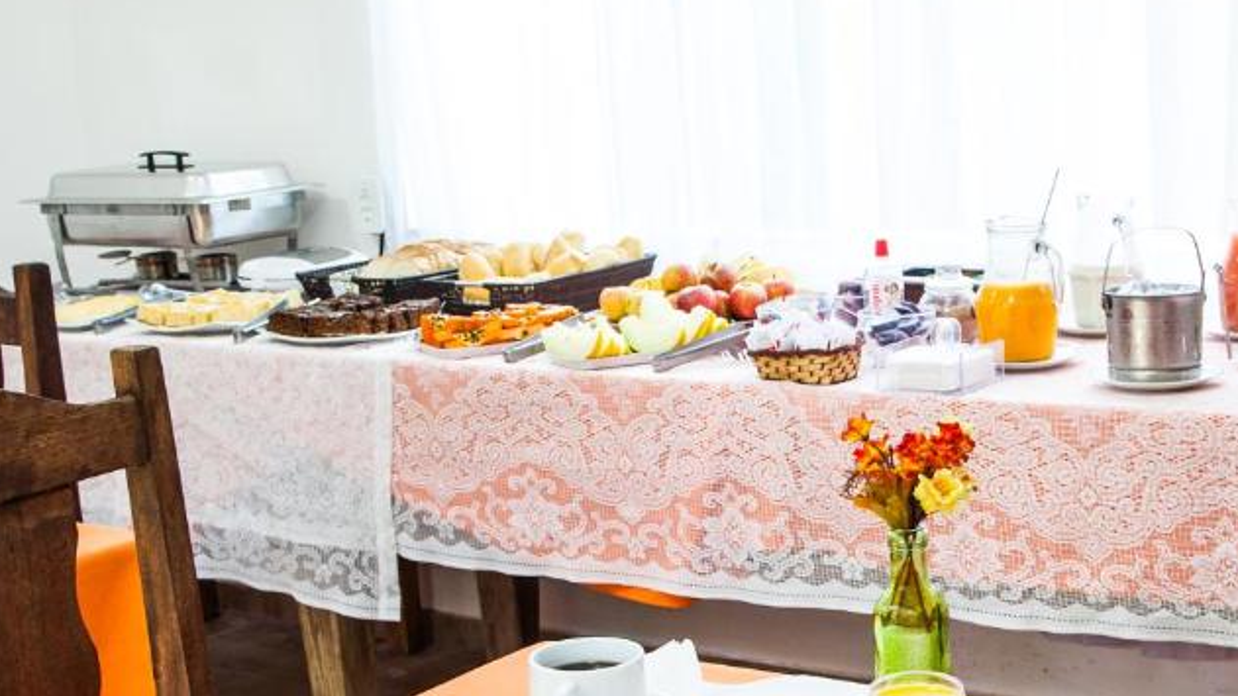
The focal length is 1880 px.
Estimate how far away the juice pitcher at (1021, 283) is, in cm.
264.6
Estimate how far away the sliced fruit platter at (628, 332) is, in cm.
285.2
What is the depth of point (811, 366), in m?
2.623
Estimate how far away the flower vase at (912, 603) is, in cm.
131.2
